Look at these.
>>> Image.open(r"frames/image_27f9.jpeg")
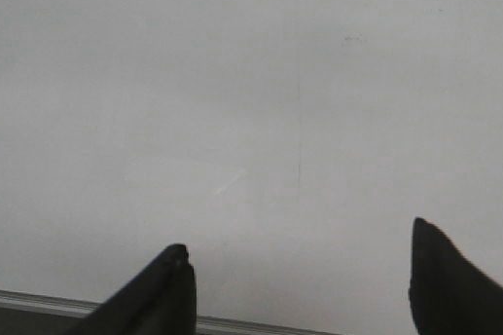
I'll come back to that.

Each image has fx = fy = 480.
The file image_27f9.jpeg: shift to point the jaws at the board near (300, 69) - 0.2 cm to the left / 1.1 cm up.
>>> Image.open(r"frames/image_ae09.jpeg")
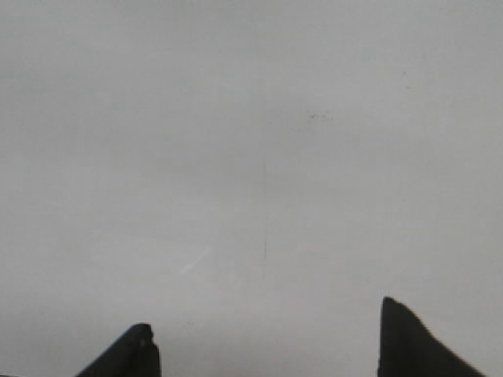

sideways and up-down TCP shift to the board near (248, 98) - 1.3 cm to the left / 4.0 cm up.
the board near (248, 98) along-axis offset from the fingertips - 19.4 cm.
